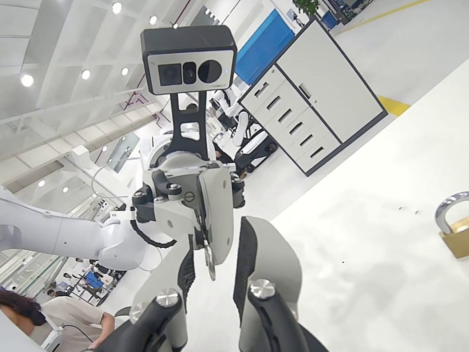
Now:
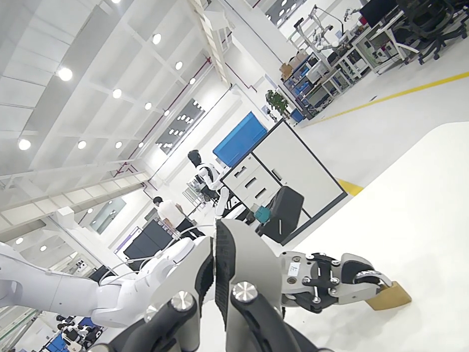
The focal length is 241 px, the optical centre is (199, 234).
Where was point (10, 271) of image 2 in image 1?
[4, 214]
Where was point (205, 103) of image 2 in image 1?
[219, 10]
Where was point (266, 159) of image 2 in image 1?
[293, 71]
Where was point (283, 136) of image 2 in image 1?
[314, 40]
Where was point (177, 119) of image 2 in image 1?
hidden
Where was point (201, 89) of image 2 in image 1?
out of view
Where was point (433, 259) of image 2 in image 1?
out of view
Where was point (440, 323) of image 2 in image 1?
out of view
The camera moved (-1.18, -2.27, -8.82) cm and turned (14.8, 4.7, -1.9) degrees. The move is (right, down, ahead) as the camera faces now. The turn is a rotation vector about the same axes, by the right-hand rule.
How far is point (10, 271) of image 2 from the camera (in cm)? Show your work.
Match in image 1: (4, 214)
Lens distortion: too large to triangulate
Estimated depth ≈ 49.3 cm
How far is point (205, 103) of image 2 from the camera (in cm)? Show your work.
Match in image 1: (219, 10)
Lens distortion: too large to triangulate
Estimated depth ≈ 665.0 cm
